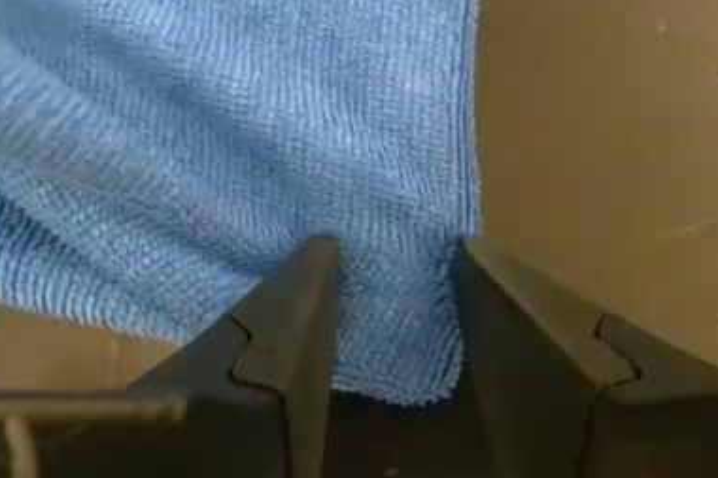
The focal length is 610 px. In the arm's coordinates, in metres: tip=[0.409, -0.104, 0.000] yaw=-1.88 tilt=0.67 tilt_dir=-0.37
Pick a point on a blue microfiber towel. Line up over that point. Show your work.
Blue microfiber towel: at (80, 97)
Going straight down, the gripper lands at: (397, 270)
Gap right in the image ≈ -0.059 m
Gap up in the image ≈ 0.031 m
Image right, in the arm's axes = (cos(yaw), sin(yaw)) = (cos(-1.88), sin(-1.88)) = (-0.304, -0.953)
Image up, in the arm's axes = (-sin(yaw), cos(yaw)) = (0.953, -0.304)
Move = gap right · image right + gap up · image up = -0.059 · (-0.304, -0.953) + 0.031 · (0.953, -0.304) = (0.047, 0.047) m
New position = tip + move = (0.409, -0.104) + (0.047, 0.047) = (0.456, -0.057) m
Distance to move = √(0.047² + 0.047²) = 0.066 m
Lined up before moving (within 0.02 m)? 0.066 ≥ 0.02, so no
